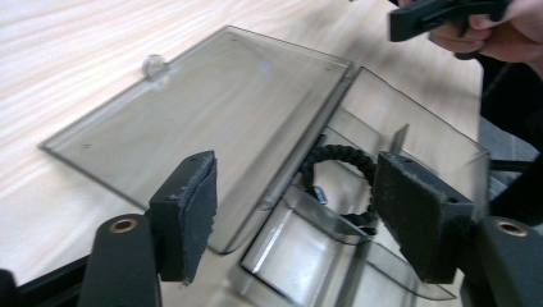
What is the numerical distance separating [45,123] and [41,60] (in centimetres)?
5.3

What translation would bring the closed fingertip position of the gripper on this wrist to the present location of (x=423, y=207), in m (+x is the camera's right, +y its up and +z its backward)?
(0.031, -0.007, 0.039)

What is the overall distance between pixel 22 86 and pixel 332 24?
0.30 m

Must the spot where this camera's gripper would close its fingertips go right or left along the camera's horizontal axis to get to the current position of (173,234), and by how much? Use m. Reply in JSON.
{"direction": "left", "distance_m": 0.032}

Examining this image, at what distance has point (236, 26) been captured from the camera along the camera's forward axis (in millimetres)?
272

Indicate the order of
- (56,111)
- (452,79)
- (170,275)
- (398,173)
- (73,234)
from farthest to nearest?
(452,79) → (56,111) → (73,234) → (398,173) → (170,275)

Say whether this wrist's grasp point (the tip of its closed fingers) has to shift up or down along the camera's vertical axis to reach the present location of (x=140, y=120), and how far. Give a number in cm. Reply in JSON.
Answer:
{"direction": "up", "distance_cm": 2.9}

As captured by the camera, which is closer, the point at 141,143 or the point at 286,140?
the point at 141,143

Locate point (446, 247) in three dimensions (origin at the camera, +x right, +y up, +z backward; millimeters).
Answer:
(44, -24, -69)

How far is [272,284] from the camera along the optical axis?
0.16m

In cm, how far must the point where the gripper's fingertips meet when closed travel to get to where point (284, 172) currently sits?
3.4

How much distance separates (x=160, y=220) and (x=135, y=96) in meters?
0.16

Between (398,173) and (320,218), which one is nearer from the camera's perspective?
(398,173)

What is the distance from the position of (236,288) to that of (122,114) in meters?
0.13

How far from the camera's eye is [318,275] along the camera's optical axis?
168 millimetres

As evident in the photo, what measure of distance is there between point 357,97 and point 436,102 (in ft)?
0.37

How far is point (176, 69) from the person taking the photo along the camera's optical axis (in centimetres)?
21.8

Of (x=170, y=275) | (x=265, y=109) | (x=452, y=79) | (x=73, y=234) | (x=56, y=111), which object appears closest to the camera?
(x=170, y=275)

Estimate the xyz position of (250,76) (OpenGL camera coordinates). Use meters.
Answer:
(-0.018, 0.067, -0.241)

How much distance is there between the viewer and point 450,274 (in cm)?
7.1

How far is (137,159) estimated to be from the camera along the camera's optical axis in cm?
17.1

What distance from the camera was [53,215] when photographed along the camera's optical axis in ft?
0.46

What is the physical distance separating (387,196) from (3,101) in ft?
0.70

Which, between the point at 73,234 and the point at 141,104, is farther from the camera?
the point at 141,104

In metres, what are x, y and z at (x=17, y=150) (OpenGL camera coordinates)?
(-0.140, 0.002, -0.152)

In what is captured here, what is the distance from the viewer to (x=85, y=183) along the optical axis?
0.506 ft

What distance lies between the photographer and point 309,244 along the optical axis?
0.580ft
